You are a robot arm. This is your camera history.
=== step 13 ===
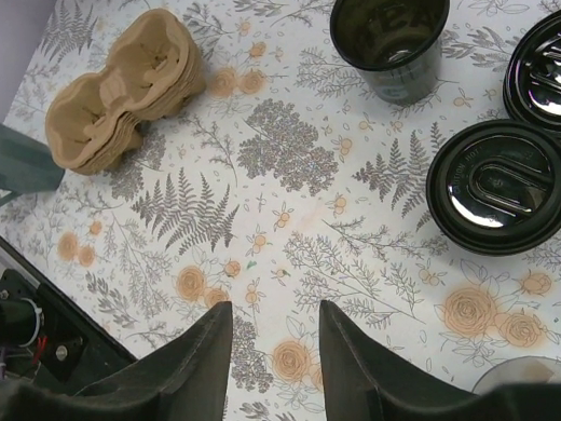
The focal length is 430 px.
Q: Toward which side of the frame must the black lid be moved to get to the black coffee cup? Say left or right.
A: Left
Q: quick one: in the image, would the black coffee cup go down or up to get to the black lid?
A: Down
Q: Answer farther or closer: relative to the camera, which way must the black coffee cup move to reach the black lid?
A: Closer
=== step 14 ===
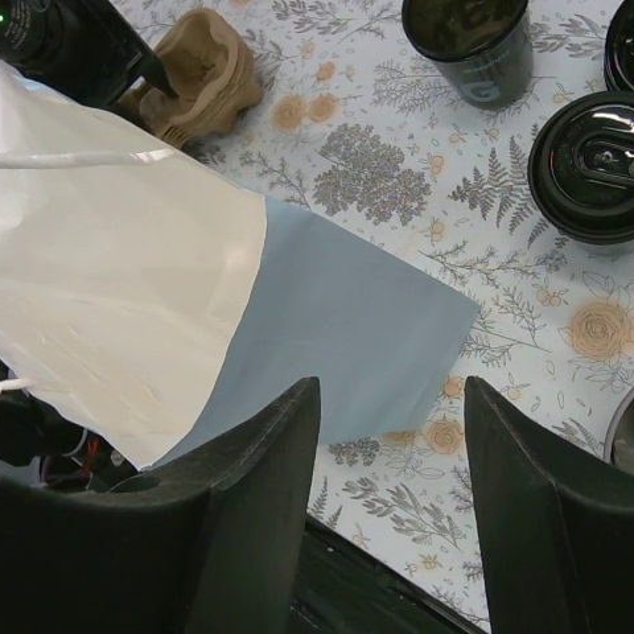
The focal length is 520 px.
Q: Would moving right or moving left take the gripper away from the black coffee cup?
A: Left
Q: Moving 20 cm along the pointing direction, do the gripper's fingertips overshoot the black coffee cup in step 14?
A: Nope
